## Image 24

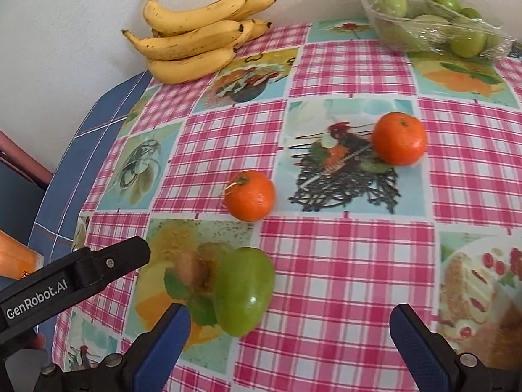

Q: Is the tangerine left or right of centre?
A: right
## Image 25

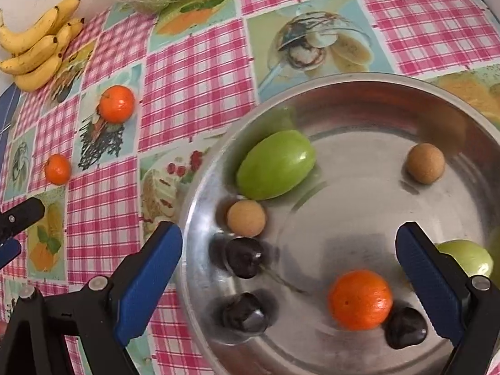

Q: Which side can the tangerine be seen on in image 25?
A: right
